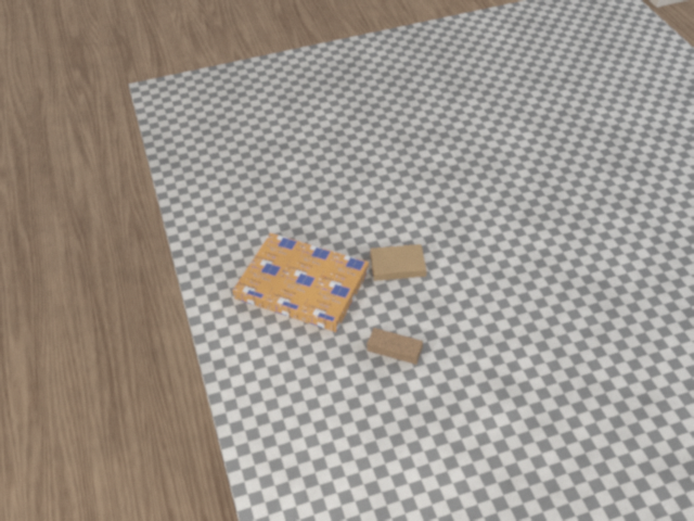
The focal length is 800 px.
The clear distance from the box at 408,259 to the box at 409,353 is 97 mm.
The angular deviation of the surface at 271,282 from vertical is 90°.
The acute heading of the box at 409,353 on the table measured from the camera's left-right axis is 20°.
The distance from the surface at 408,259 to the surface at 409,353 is 168 mm.
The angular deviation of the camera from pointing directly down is 42°.
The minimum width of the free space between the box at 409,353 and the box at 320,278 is 49 mm.
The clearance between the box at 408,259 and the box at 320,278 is 5 mm.
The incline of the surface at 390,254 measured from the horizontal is 0°.
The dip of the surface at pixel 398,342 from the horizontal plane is 0°.
